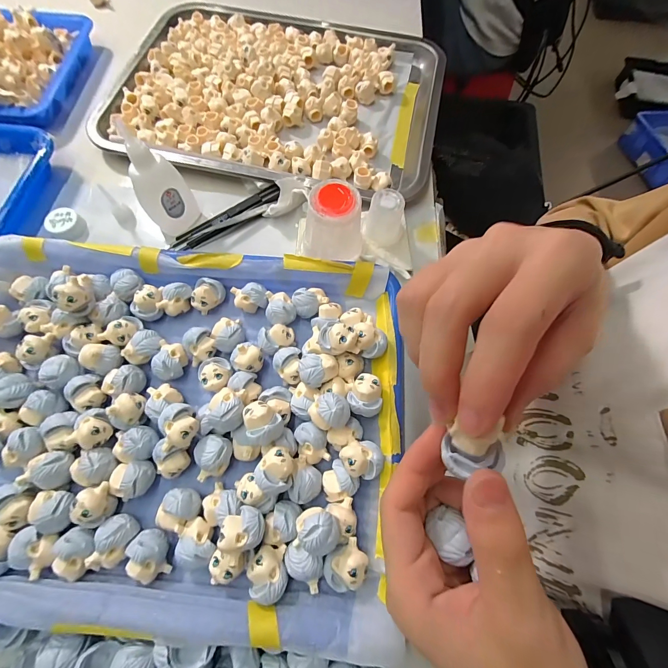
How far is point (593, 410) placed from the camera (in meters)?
0.18

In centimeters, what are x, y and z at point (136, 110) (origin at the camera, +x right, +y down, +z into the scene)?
(-21.1, -23.9, 34.7)

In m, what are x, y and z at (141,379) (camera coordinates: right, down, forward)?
(-0.143, 0.034, 0.242)

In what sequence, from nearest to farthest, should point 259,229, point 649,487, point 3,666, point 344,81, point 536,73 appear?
point 649,487, point 3,666, point 259,229, point 344,81, point 536,73

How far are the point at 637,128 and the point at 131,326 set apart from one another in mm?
1895

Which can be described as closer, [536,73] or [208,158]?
[208,158]

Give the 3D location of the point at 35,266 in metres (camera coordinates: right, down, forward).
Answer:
(-0.251, -0.057, 0.272)

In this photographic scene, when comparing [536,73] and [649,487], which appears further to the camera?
[536,73]

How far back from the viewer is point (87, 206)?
0.32m

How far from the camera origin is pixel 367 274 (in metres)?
0.27

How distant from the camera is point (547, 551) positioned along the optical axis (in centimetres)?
18.4

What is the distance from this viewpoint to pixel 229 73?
0.36m

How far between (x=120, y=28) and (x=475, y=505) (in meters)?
0.67

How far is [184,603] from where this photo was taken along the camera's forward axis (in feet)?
0.61

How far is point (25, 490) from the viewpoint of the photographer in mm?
211

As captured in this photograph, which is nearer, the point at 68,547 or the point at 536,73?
the point at 68,547

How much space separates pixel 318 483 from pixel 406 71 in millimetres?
472

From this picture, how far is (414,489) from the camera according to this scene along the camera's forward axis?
14.0cm

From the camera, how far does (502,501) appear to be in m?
0.12

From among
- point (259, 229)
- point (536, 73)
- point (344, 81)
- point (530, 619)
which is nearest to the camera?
point (530, 619)

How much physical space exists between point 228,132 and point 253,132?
0.03 meters

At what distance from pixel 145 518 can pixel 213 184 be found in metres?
0.30

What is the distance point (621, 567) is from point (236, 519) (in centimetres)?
19.6
